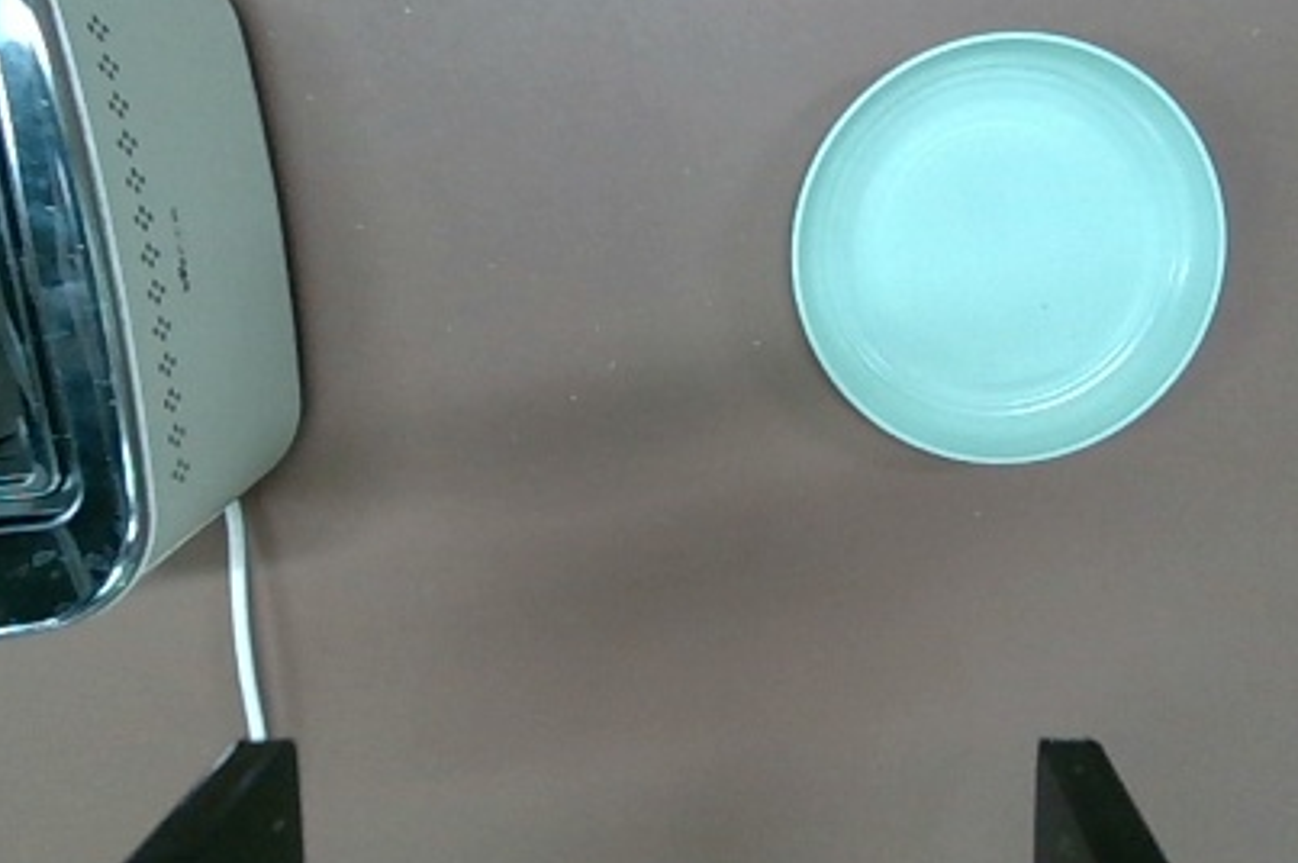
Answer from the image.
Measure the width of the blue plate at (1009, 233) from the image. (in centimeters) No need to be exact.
20 cm
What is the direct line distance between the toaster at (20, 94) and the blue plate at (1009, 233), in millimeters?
404 mm
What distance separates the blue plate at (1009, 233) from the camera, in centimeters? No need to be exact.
59 cm
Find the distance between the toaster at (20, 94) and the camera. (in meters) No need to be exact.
0.39 m
